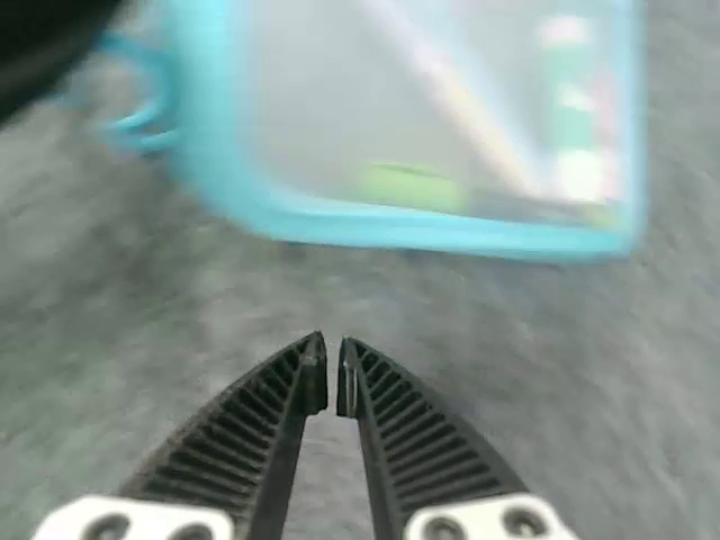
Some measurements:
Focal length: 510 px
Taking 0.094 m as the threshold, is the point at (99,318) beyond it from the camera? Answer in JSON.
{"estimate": true}

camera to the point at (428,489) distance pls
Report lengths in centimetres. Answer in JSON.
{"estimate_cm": 8.1}

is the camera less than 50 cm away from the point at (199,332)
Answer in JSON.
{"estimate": true}

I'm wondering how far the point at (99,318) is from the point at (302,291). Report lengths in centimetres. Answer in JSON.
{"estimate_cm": 8.0}

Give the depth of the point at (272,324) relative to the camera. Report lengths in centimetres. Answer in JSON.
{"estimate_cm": 21.3}

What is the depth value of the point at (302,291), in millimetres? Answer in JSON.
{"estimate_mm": 217}

